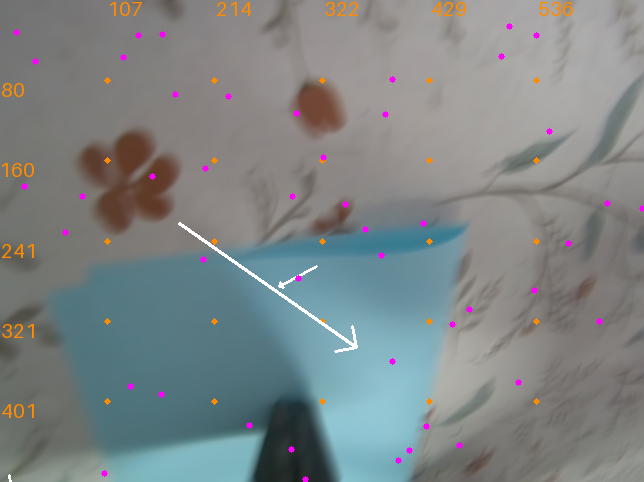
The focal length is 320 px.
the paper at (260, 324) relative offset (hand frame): Left by 8 mm, up by 34 mm and forward by 1 mm.
